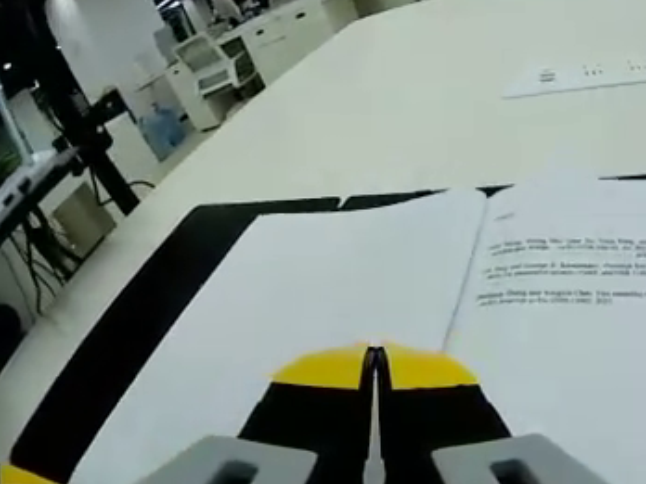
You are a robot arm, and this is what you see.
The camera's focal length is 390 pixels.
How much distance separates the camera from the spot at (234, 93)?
316.5 cm
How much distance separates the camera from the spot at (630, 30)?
26.1 cm
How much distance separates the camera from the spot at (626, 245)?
12.6 cm
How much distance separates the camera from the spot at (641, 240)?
12.3 cm
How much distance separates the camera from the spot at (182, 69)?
302.6 cm
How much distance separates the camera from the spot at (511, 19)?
42.0 cm
